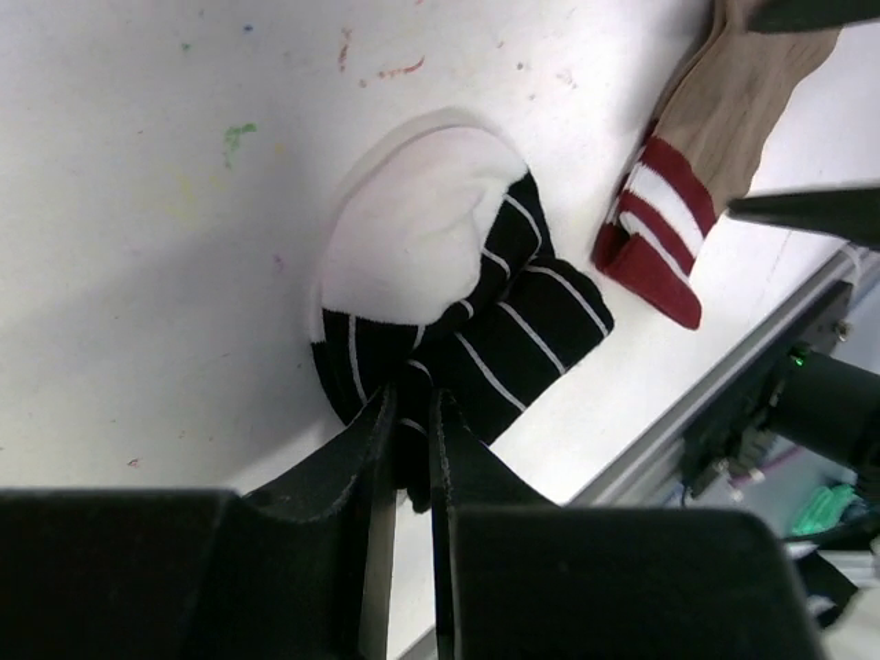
fingertips to the short black white-striped fabric sock seen at [444, 289]: 1.2 inches
